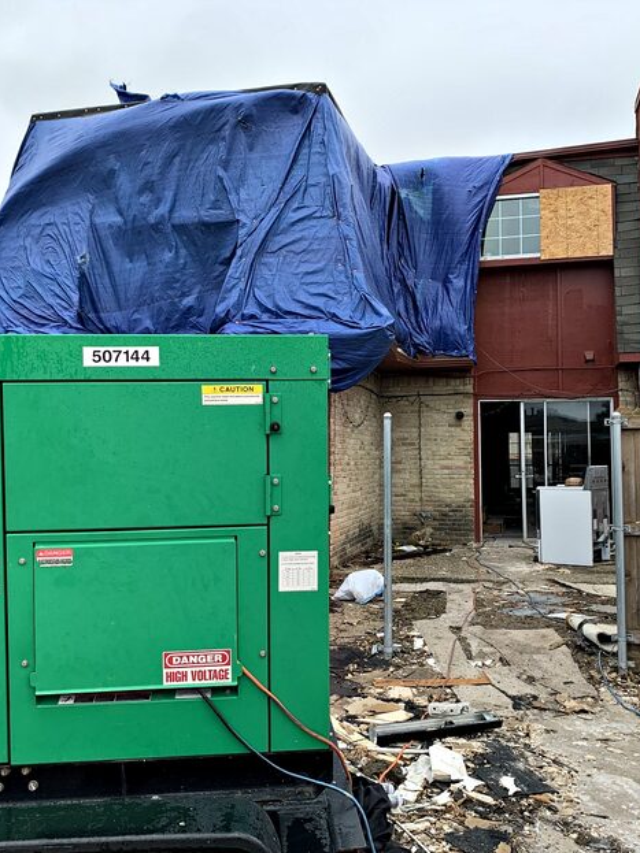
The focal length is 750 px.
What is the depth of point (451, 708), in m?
5.641
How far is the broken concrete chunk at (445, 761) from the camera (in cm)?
468.0
